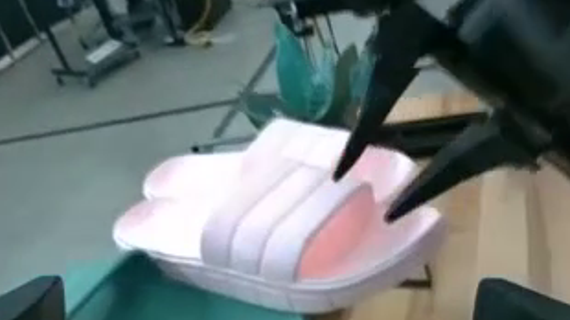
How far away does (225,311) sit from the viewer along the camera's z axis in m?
0.372

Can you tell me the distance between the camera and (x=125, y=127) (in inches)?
134.50

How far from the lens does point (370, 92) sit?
31.4 cm

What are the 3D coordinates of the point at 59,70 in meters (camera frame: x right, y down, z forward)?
(-1.787, -0.708, 4.597)

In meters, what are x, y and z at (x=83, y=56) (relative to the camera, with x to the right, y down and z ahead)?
(-1.566, -0.806, 4.531)

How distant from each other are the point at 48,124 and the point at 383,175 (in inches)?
149.80

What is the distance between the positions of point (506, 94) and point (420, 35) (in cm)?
5.1

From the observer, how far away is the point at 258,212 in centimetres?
38.3

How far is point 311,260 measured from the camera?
0.351m

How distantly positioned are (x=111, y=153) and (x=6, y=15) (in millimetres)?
2456

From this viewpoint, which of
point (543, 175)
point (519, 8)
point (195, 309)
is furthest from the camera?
point (543, 175)

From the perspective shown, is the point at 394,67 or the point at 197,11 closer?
the point at 394,67

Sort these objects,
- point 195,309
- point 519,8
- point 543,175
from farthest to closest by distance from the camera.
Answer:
point 543,175 > point 195,309 > point 519,8

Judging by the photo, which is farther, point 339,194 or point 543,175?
point 543,175

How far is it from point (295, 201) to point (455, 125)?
46.8cm

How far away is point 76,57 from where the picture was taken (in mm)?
4541

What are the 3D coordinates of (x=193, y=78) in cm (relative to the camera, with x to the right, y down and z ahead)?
(-58.2, -51.3, 375.7)

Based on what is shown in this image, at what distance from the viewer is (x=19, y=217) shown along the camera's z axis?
284.4 centimetres

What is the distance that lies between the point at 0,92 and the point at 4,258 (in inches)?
103.37

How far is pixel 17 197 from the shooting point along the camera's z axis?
9.986ft

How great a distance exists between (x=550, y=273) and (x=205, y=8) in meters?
4.315

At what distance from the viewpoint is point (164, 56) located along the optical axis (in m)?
4.335

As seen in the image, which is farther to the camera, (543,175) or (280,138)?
(543,175)
